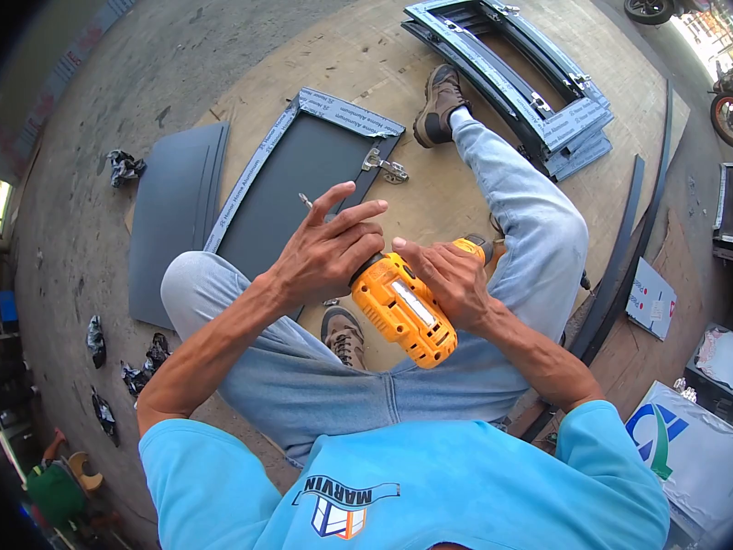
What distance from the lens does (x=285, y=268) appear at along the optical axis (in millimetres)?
278

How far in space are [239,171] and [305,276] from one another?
597mm

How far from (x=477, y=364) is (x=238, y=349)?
30.4 cm

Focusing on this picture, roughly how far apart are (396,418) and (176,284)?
324 millimetres

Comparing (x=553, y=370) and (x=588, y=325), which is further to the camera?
(x=588, y=325)

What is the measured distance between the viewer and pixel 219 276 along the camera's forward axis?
329 mm

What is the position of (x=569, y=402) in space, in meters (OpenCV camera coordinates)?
(0.266, 0.172, 0.271)

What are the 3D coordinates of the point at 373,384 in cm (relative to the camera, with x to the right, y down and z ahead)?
(0.8, 14.1, 34.4)

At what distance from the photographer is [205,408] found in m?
0.723

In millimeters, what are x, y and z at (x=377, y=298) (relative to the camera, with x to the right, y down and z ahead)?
(10, 22, 261)

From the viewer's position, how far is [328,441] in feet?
0.989

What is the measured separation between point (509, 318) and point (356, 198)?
0.461m

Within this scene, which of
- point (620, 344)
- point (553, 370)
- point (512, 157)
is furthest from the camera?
point (620, 344)

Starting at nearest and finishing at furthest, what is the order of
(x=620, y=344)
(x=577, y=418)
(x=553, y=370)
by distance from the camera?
(x=577, y=418) < (x=553, y=370) < (x=620, y=344)

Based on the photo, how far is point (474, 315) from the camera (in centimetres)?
29.4

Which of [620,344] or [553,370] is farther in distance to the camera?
[620,344]

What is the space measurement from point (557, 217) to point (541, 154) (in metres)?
0.370

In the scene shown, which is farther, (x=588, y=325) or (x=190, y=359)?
(x=588, y=325)

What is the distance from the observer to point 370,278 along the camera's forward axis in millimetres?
263

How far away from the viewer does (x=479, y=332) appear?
0.306 metres

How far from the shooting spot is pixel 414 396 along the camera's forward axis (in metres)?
0.341

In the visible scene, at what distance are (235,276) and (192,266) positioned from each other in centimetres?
6.3

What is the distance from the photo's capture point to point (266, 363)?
0.319 m
